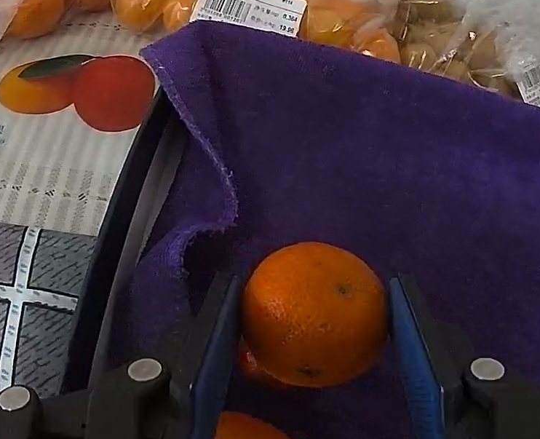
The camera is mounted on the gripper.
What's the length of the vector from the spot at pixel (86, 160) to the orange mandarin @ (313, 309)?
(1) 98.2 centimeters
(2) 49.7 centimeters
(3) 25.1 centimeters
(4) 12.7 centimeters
4
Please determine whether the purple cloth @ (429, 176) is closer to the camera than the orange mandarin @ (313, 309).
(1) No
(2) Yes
1
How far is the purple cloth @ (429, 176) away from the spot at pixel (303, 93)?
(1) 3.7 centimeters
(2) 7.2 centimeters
2
